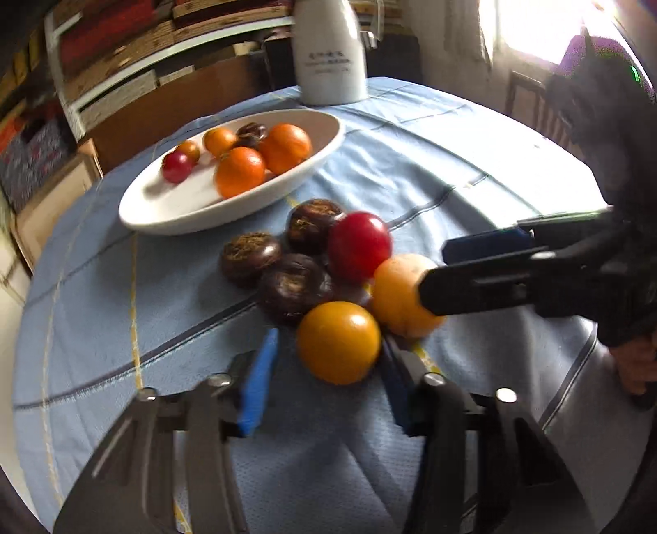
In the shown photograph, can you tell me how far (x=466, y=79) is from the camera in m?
0.974

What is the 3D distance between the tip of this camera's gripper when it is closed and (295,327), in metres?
0.017

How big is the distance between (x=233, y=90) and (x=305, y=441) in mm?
1250

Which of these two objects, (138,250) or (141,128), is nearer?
(138,250)

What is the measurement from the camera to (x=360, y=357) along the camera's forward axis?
95 millimetres

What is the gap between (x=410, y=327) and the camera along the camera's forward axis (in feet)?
0.351

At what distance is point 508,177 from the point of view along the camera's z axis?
0.210m

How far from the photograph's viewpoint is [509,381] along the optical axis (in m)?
0.096

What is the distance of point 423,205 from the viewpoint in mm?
188

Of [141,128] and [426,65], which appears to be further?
[426,65]

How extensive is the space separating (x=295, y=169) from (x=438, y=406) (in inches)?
6.28

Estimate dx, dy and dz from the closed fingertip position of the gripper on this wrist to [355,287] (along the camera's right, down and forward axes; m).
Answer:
(0.017, -0.025, 0.010)

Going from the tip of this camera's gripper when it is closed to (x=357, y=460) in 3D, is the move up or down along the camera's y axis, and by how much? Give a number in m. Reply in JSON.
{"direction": "down", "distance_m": 0.049}

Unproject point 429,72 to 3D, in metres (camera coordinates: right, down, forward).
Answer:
(0.645, -1.222, 1.111)

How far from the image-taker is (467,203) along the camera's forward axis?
179mm

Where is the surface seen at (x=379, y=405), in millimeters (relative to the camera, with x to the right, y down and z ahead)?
(25, 63, 104)

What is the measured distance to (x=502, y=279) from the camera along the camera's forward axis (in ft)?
0.209

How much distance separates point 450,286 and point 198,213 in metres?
0.150

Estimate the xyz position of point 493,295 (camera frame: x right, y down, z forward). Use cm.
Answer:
(5.3, 0.8, 6.7)

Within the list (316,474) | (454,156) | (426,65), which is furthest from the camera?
(426,65)

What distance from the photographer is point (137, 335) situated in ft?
0.456

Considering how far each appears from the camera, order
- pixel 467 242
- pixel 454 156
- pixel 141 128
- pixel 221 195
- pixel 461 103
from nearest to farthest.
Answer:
pixel 467 242 < pixel 221 195 < pixel 454 156 < pixel 461 103 < pixel 141 128

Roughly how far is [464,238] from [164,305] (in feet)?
0.667

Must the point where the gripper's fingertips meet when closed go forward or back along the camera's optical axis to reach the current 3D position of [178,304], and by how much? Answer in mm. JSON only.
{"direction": "forward", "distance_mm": 22}

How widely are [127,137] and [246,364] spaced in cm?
120.6

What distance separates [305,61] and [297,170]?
36.6 centimetres

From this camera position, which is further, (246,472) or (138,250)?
(138,250)
